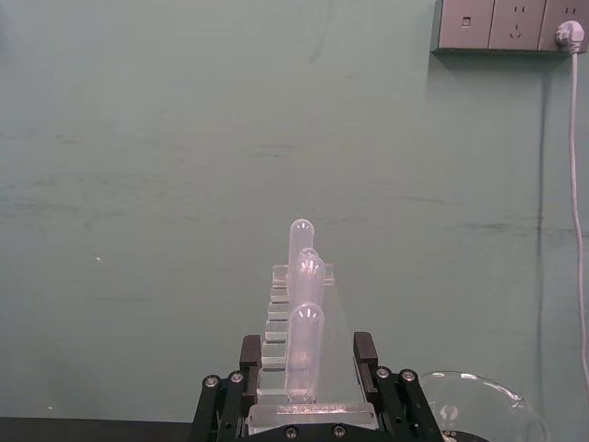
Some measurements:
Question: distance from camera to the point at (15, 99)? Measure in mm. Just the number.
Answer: 668

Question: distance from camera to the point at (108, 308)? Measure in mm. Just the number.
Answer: 762

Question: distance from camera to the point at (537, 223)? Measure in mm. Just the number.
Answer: 714

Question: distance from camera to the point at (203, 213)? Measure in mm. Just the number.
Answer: 717

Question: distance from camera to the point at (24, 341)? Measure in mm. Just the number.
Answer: 775

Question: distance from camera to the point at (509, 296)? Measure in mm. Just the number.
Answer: 754

